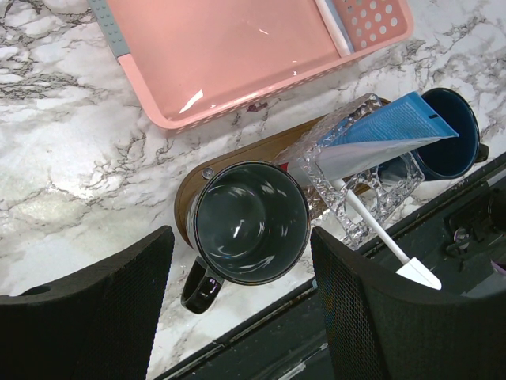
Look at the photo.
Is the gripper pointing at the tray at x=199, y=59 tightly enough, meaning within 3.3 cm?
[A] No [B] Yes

A

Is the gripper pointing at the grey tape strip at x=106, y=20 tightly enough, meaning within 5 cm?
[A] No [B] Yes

A

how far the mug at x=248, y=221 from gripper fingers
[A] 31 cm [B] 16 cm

B

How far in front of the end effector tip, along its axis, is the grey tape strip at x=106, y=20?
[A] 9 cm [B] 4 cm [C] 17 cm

C

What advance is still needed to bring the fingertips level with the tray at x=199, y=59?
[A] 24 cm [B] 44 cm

A

